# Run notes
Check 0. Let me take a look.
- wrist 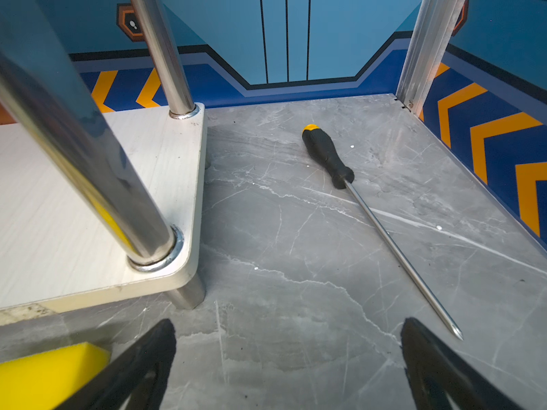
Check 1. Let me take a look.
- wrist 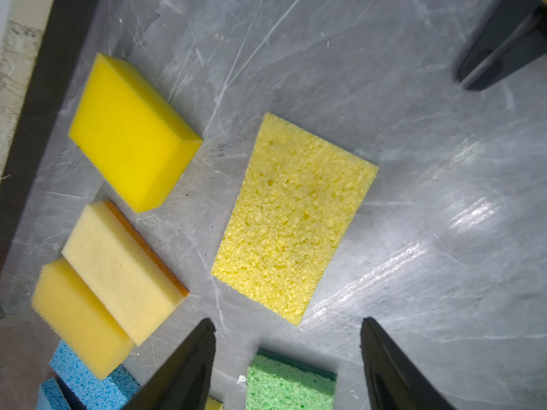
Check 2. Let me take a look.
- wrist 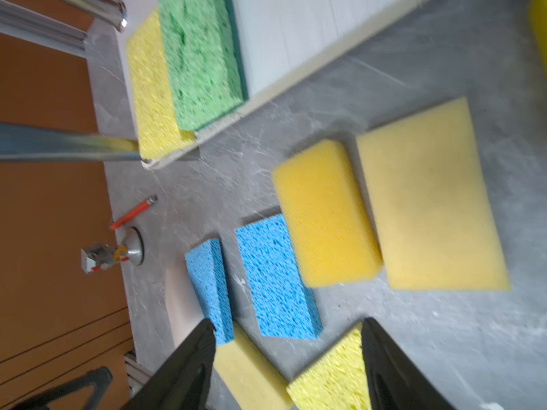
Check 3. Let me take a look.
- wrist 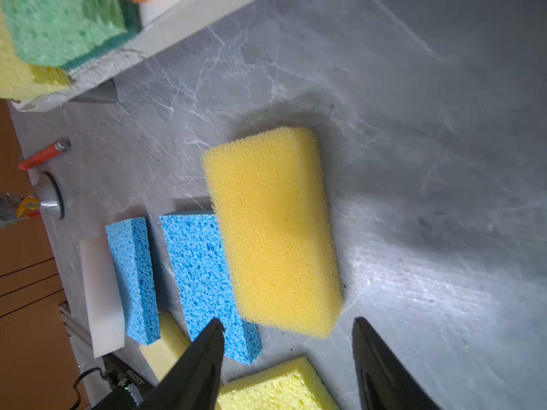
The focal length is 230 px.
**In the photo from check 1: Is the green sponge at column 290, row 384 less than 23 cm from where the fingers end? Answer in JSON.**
{"value": true}

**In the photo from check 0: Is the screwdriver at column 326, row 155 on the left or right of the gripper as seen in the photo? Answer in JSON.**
{"value": "right"}

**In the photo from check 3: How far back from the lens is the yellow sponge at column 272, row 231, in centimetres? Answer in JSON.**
{"value_cm": 13.2}

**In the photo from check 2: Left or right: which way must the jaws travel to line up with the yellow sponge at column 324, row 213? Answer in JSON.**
{"value": "right"}

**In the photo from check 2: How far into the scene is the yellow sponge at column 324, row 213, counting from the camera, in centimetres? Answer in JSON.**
{"value_cm": 19.5}

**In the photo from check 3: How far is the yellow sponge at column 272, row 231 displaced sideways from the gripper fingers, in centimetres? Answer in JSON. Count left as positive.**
{"left_cm": 0.7}

